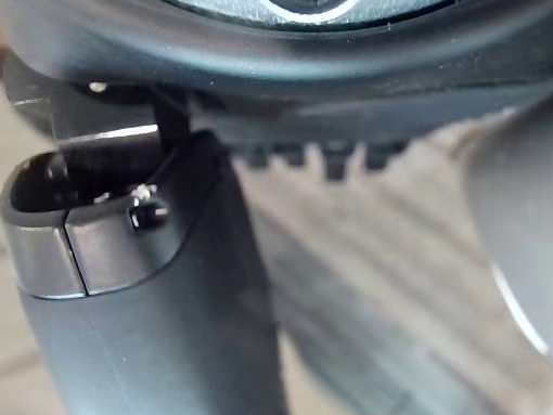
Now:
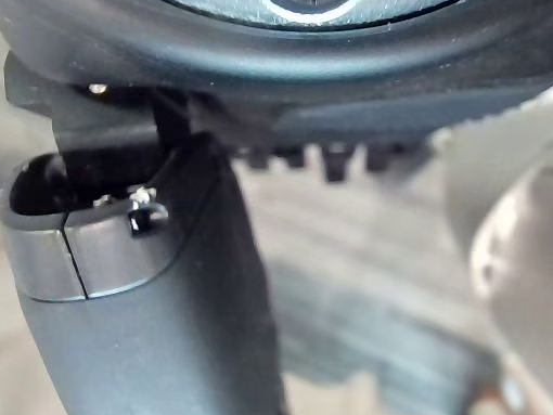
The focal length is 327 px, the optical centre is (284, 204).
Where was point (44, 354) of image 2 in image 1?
on the gripper
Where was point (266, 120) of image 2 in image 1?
on the gripper
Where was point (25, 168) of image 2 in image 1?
on the gripper
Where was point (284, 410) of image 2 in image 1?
on the gripper
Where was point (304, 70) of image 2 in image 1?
moved
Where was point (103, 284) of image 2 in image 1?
moved
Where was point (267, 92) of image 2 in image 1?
on the gripper
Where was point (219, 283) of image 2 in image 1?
on the gripper
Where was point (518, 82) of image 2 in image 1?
on the gripper
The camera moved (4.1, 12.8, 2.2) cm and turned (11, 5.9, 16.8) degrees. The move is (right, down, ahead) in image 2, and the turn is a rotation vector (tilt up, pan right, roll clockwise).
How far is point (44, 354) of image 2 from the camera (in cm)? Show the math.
Same point in image 1: it moves with the camera, so can't triangulate
Estimated depth ≈ 6.4 cm
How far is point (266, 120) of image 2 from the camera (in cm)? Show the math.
Same point in image 1: it moves with the camera, so can't triangulate
Estimated depth ≈ 6.8 cm
